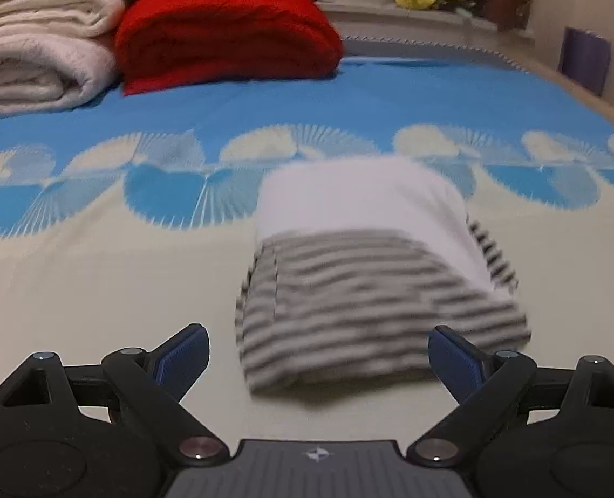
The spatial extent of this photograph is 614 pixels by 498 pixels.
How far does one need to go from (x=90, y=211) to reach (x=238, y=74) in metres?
0.58

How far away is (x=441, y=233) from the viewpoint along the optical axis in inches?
15.67

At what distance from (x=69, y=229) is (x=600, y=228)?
0.81 metres

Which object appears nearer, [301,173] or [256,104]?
[301,173]

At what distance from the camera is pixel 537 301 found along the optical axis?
0.41m

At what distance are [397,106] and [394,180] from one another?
47.8cm

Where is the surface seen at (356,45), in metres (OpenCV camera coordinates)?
(0.168, -0.704, 1.246)

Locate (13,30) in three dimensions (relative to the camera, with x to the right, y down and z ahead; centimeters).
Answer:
(-76.6, -54.7, 70.3)

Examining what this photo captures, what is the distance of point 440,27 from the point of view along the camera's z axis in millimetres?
1334

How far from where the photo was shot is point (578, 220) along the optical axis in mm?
536

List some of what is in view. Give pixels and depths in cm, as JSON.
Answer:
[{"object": "small folded garment", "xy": [370, 262], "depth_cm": 35.5}, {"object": "bed cover", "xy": [62, 283], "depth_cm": 41.2}]

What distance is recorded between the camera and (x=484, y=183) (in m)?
0.61

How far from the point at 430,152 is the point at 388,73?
1.601 ft

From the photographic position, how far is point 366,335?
0.31 meters

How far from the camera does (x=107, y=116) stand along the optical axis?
78.0 centimetres

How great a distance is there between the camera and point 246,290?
14.22 inches

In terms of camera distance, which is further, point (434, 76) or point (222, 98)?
point (434, 76)

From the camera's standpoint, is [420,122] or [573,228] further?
[420,122]
